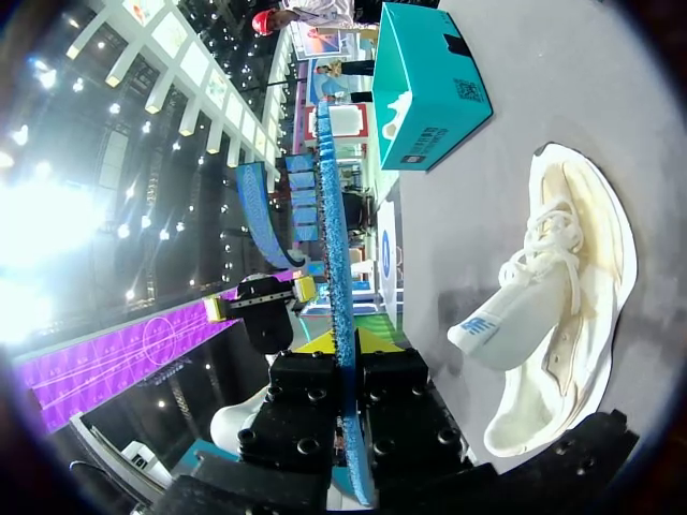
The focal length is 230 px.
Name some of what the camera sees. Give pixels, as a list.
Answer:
- insole (336,248)

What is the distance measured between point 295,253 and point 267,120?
5300 mm

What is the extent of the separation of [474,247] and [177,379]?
6545 mm

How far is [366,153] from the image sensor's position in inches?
296.21

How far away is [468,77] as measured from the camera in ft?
0.83

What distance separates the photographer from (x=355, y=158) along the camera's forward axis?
25.154ft

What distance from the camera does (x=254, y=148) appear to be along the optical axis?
24.401 feet

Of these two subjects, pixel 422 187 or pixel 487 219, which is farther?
pixel 422 187

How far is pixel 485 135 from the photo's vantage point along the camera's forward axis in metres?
0.30

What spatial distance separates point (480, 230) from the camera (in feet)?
1.18

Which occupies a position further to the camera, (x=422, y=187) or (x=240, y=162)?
(x=240, y=162)

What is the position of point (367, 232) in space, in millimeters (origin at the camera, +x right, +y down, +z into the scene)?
(659, -477, 7586)

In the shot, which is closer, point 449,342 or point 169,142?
point 449,342

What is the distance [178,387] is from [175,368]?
54.3 centimetres

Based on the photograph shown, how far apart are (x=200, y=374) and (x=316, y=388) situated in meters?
7.05

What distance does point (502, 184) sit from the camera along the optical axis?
277mm

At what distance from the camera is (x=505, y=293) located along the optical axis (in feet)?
0.43

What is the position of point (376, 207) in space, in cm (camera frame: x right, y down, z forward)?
(83.2, -114.6, 660.3)
